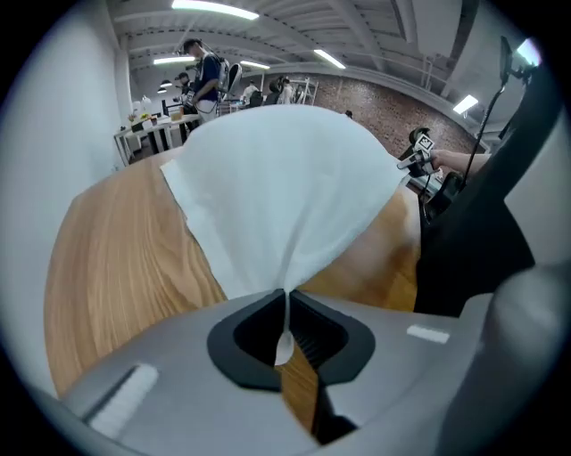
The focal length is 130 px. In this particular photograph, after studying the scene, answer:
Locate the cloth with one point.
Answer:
(282,169)

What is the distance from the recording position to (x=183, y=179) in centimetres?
18.7

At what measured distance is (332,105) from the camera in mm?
3459

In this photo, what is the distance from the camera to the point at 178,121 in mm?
999
